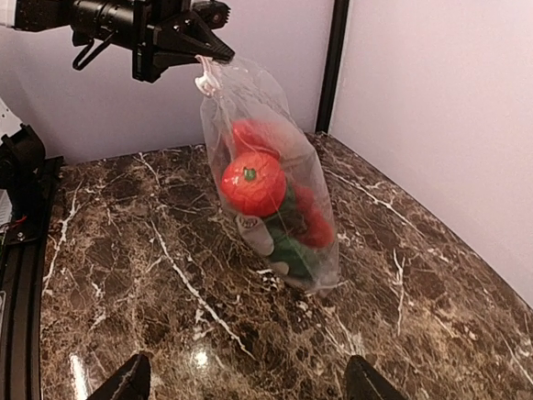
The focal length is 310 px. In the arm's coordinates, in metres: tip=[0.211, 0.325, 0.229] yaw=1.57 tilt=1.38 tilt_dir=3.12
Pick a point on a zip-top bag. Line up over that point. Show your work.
Zip-top bag: at (273, 167)
Where the gripper would land: below the image
Error right in the image ≈ 0.026 m
Error up in the image ≈ 0.200 m
Image right, in the arm's axes = (cos(yaw), sin(yaw)) = (cos(1.57), sin(1.57)) = (0.001, 1.000)
Image up, in the arm's axes = (-sin(yaw), cos(yaw)) = (-1.000, 0.001)
Move = error right * image right + error up * image up = 0.026 * (0.001, 1.000) + 0.200 * (-1.000, 0.001) = (-0.200, 0.026) m
Goal = tip + move = (0.211, 0.325) + (-0.200, 0.026) = (0.011, 0.351) m
Distance to move = sqrt((-0.200)^2 + 0.026^2) = 0.202 m
Lined up before the move (within 0.02 m)? 0.202 >= 0.02, so no
